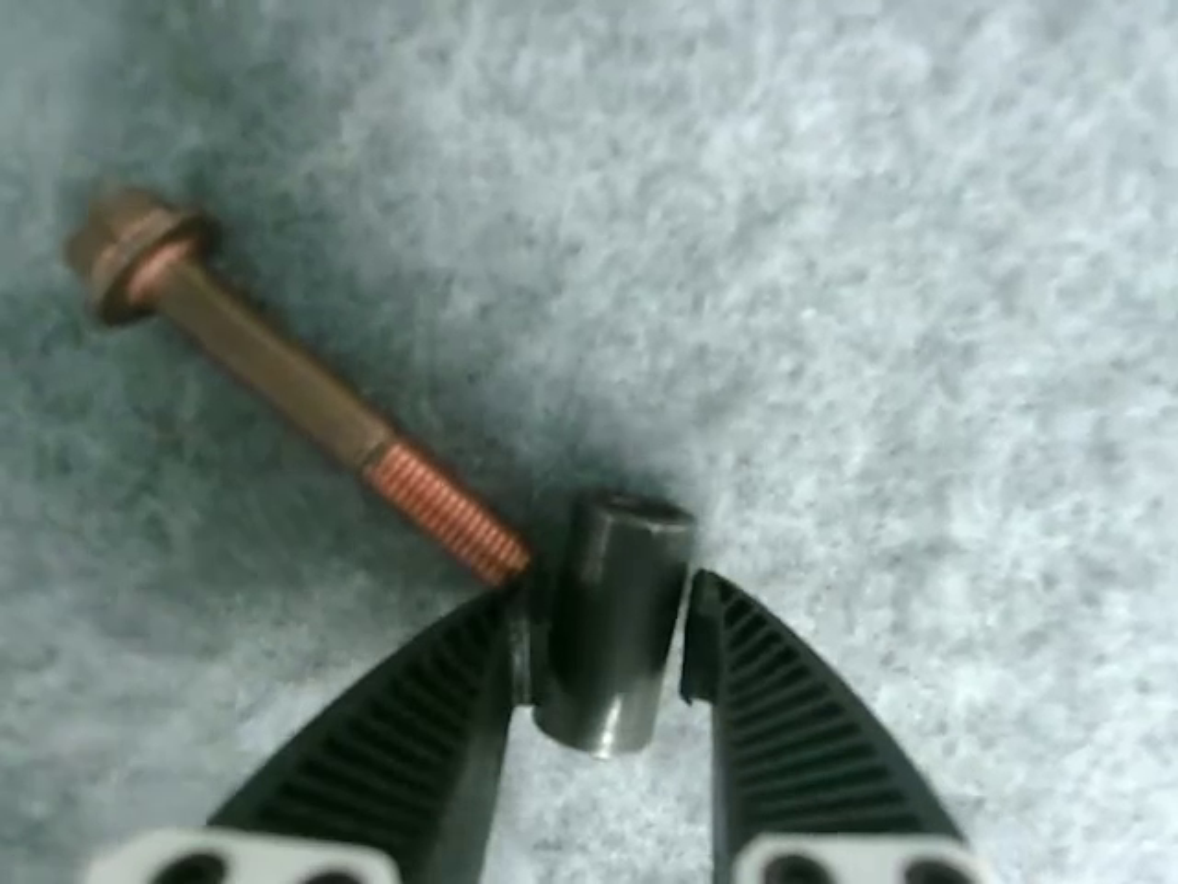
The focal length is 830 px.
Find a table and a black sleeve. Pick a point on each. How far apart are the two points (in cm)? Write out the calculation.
Table: at (921, 277), depth ≈ 11.6 cm
Black sleeve: at (612, 691), depth ≈ 10.6 cm
Difference across the image ≈ 7.0 cm
Depth difference = 11.6 - 10.6 = 1.0 cm
Straight-line distance = √(difference across the image² + depth difference²) = √(7.0² + 1.0²) = 7.1 cm
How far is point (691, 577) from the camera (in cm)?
12.1
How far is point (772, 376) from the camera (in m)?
0.118
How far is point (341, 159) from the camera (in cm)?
11.3
